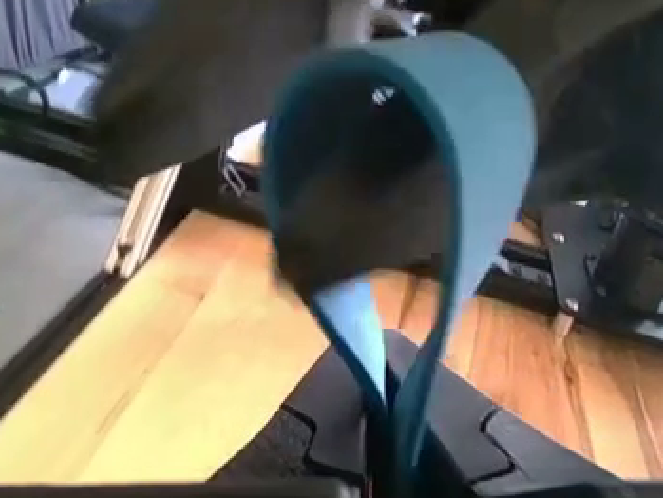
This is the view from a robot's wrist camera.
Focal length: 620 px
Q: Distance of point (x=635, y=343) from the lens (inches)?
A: 19.2
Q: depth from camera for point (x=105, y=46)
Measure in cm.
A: 200.6
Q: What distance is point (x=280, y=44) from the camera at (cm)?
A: 9.7
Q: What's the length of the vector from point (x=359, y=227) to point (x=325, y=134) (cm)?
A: 1.1
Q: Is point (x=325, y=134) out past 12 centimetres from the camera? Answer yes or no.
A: no
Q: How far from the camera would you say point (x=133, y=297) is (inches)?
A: 16.1
